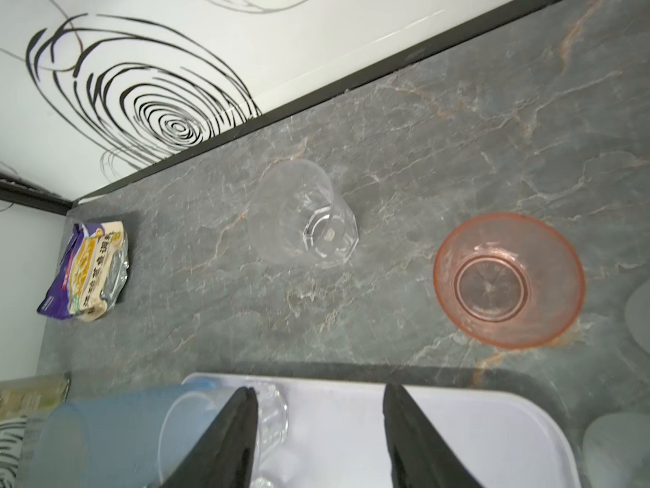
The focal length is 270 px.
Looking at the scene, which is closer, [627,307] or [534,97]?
[627,307]

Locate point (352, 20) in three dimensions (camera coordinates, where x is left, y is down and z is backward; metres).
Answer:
(-0.030, -0.230, -0.301)

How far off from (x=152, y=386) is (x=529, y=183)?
494 millimetres

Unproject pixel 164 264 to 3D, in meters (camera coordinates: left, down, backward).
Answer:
(0.249, 0.029, -0.416)

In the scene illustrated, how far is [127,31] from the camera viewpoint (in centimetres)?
30.9

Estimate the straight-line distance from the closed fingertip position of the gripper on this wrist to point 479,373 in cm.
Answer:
18.2

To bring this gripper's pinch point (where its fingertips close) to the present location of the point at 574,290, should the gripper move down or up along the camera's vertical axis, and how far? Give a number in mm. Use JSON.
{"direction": "up", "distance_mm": 27}

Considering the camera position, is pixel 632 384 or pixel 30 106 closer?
pixel 632 384

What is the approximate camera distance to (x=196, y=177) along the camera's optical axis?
0.424 meters

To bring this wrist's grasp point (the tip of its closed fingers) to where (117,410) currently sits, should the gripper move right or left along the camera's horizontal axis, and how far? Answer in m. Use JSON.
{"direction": "left", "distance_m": 0.169}

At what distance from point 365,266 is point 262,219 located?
0.487ft

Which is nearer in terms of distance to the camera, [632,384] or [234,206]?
[632,384]

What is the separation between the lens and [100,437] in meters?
0.197

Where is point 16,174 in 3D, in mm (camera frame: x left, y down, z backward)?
(649, -137, -557)

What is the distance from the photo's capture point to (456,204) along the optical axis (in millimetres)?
254

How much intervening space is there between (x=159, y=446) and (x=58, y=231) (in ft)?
2.176

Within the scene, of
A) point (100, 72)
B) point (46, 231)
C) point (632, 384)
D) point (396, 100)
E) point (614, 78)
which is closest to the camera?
point (632, 384)

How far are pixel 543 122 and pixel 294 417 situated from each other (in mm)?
341

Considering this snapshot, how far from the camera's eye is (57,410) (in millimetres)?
215

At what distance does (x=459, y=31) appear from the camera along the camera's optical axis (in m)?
0.297

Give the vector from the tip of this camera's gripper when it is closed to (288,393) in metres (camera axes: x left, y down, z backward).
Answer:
(0.037, 0.095, -0.189)

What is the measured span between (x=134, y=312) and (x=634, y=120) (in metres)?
0.606

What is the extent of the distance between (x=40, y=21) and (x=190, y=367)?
410 mm

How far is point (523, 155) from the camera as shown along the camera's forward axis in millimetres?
239

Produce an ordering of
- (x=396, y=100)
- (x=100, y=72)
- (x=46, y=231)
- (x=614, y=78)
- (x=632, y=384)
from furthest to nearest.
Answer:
(x=46, y=231), (x=100, y=72), (x=396, y=100), (x=614, y=78), (x=632, y=384)

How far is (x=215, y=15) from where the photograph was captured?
29.5 cm

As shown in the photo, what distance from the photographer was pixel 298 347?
0.960ft
